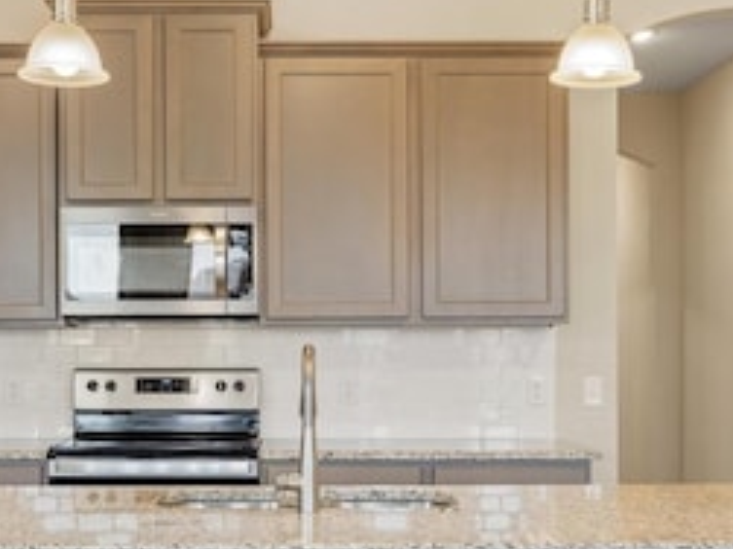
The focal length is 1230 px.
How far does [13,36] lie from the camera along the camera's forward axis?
488 centimetres

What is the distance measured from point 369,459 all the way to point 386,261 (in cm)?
76

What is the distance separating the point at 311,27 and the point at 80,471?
1969 millimetres

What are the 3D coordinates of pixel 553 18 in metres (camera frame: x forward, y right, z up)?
(5.02, 0.74, 1.01)

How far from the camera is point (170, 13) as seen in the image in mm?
4492

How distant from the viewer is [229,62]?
4498mm

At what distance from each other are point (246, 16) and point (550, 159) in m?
1.23

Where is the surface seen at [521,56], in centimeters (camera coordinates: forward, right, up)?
(465, 57, 80)

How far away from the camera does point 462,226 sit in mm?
4586

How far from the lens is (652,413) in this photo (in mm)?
8223

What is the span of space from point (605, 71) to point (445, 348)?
2.21 metres

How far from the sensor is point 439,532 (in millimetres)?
2375

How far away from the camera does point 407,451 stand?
14.4 feet

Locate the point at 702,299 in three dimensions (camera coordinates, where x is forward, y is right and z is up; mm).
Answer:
(7797, 2093, -162)

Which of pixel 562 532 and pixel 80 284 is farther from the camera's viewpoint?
pixel 80 284

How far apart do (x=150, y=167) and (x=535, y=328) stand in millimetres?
1643

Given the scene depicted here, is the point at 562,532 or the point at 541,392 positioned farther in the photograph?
the point at 541,392

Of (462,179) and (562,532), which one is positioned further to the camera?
(462,179)

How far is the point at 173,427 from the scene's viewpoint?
15.1 ft

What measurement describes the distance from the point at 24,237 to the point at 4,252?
0.09m

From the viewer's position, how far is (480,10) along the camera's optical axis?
5.01 metres
